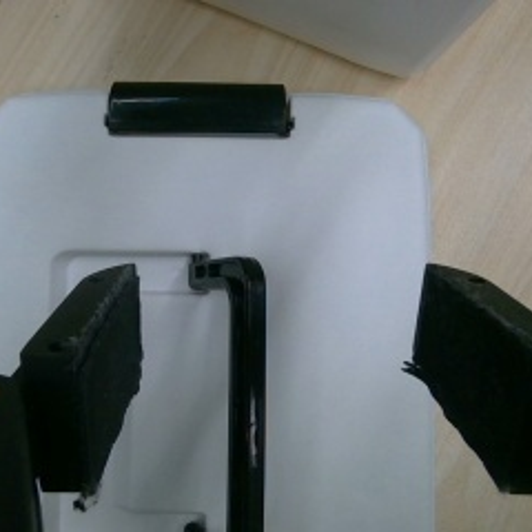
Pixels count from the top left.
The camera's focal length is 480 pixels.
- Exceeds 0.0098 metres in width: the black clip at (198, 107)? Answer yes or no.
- Yes.
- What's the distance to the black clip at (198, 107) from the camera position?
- Estimated at 18.1 centimetres.
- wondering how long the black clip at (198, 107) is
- Around 6.9 centimetres, longest side.
